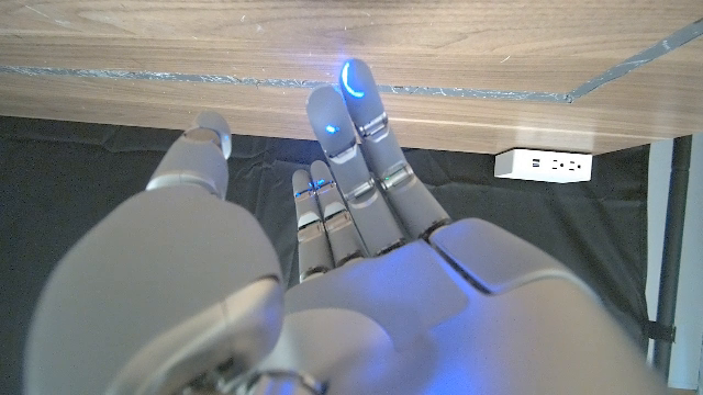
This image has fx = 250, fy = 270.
In this image, the depth of point x=258, y=60 is roughly 25.2 centimetres.
The distance between the lens and point x=577, y=53 is 19.6 centimetres.
Along the camera's viewing axis, point x=534, y=202 is 51.2 centimetres out.
